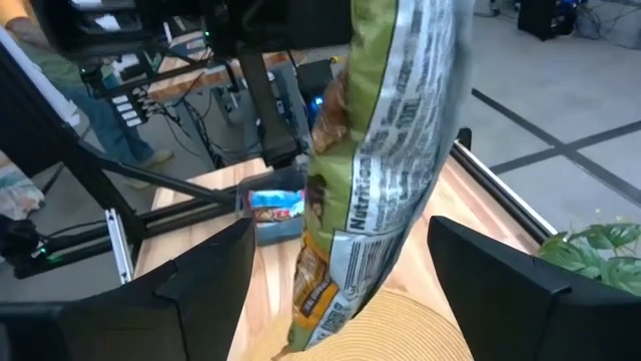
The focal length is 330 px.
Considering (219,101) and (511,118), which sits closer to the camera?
(511,118)

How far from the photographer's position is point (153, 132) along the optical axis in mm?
2947

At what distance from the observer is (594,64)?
247.5 cm

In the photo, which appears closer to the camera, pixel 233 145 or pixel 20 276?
pixel 20 276

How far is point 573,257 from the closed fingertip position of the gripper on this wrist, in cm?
37.9

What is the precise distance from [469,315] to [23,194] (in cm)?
341.9

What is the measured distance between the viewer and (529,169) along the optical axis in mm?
1782

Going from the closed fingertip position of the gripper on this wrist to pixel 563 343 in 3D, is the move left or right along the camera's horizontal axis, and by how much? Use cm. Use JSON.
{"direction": "right", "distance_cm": 3.3}

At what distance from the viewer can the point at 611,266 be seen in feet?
1.127

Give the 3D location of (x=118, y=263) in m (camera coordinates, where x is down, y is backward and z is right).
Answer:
(0.172, -0.650, -0.401)

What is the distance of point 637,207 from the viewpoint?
1471mm

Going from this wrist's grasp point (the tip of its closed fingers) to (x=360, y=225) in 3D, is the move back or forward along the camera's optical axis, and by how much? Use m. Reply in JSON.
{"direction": "back", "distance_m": 0.034}

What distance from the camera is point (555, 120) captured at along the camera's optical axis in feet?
6.764

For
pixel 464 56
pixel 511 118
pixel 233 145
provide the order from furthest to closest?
1. pixel 233 145
2. pixel 511 118
3. pixel 464 56

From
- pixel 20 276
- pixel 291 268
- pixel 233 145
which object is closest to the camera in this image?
pixel 291 268

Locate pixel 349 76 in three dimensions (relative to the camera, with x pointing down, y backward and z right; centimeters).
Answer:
(-2.0, -6.4, 0.6)

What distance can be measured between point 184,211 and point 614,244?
30.03 inches

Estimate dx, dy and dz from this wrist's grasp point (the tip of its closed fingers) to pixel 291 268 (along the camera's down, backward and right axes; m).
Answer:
(0.145, -0.480, -0.058)

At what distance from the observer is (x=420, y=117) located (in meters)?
0.067

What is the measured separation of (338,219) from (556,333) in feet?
0.151

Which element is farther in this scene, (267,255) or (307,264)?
(267,255)

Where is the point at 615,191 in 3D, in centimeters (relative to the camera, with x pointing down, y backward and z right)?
(6.5, -156.3, 144.0)

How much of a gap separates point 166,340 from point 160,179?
2.177ft

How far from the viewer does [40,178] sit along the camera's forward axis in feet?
9.497

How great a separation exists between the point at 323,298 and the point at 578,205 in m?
1.920

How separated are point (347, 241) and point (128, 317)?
1.84 inches

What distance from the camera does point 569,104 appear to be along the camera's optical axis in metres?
2.160
